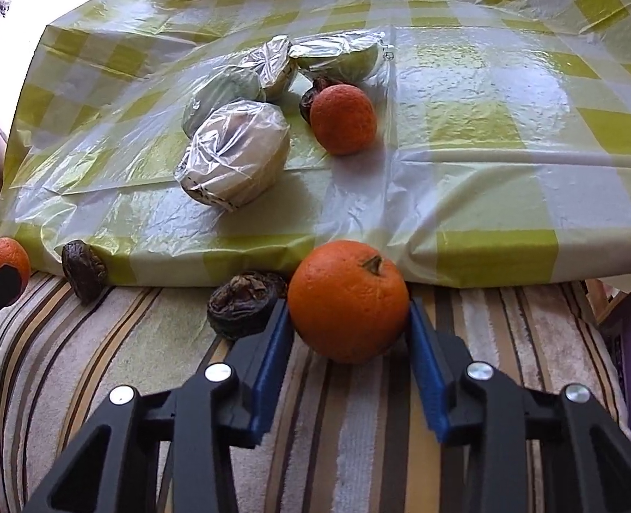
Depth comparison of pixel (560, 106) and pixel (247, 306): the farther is pixel (560, 106).
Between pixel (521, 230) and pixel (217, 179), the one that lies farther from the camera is pixel (217, 179).
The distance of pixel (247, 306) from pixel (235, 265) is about 3 cm.
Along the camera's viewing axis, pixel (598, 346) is 11 cm out.
